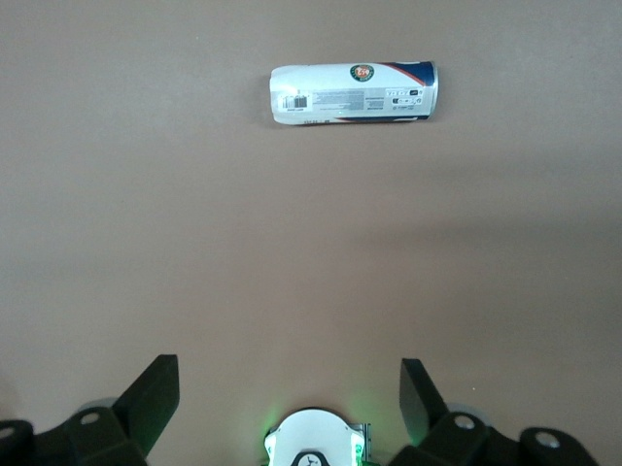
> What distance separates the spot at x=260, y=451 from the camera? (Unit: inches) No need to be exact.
~29 inches
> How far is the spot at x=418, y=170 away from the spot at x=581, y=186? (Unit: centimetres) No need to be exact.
~25 centimetres
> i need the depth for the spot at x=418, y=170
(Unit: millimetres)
~567 millimetres
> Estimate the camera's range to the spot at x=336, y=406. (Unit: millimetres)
~701 millimetres
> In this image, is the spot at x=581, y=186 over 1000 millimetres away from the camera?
no
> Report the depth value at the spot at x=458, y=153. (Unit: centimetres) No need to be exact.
~56 centimetres
